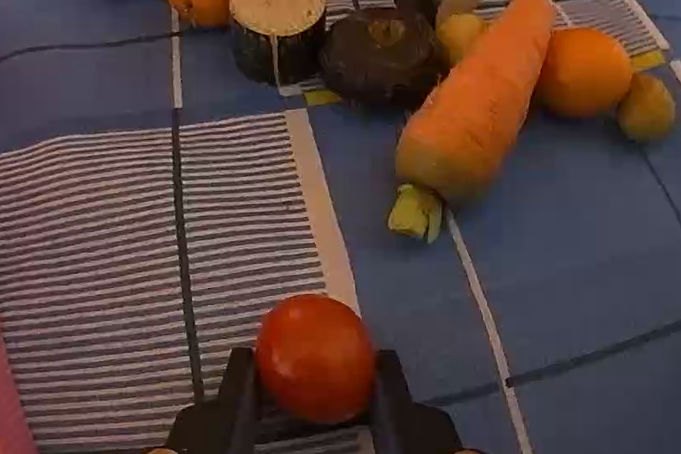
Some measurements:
| the red tomato at pixel [315, 358] width across (centimetres) | 2.7 |
| depth of the checked blue bedsheet at pixel [607, 299] (centimetres) | 14.0 |
